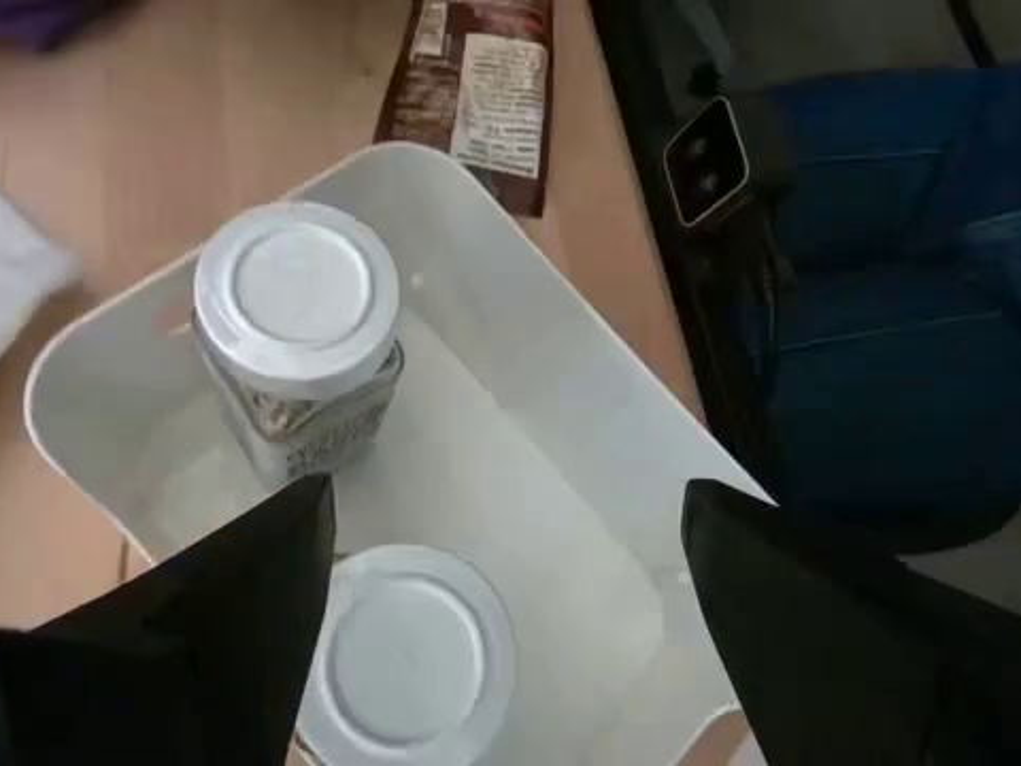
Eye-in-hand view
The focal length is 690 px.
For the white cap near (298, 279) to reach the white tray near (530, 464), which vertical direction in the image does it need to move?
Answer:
Down.
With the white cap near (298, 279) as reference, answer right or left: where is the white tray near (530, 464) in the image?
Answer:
Right.
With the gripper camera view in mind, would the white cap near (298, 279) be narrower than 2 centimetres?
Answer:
No.
